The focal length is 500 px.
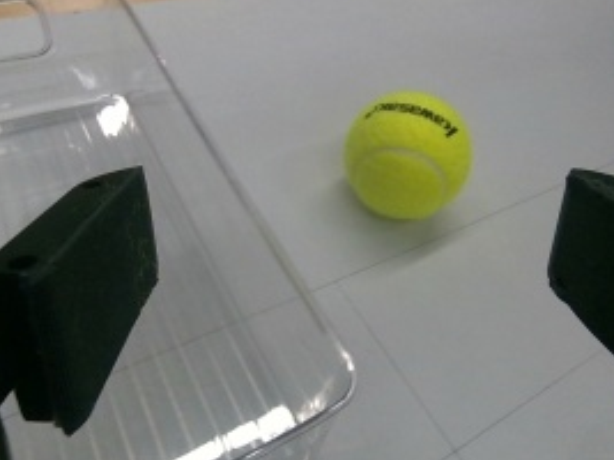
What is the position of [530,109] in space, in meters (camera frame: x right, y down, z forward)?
(0.166, -0.090, 0.367)

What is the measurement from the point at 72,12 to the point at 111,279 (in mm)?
246

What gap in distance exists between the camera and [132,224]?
0.308 ft

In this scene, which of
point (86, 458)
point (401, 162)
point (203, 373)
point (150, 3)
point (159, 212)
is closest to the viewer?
point (86, 458)

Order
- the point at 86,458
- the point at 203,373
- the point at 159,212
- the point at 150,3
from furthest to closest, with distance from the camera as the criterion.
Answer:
the point at 150,3 → the point at 159,212 → the point at 203,373 → the point at 86,458

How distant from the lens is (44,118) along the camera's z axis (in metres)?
0.298

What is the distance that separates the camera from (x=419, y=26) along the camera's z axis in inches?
17.08

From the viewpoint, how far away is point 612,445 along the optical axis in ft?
0.677

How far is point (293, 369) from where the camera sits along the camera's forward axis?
211 millimetres

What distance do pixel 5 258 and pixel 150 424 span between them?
0.143 meters

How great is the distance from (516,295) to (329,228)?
102 mm

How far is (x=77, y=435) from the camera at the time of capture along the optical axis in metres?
0.186

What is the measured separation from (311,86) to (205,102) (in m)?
0.076

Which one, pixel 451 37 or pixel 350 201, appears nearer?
pixel 350 201

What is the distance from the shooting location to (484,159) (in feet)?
1.052

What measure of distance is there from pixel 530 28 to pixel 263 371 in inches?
16.41

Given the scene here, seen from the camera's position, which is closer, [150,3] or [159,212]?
[159,212]

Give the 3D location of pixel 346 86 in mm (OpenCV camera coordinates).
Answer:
(28, -102, 357)

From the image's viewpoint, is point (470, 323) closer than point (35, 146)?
Yes

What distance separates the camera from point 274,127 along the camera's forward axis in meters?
0.316

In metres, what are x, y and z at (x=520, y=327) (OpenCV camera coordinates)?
(0.105, 0.048, 0.240)

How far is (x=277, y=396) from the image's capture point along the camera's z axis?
0.668 feet

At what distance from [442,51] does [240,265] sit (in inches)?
10.76
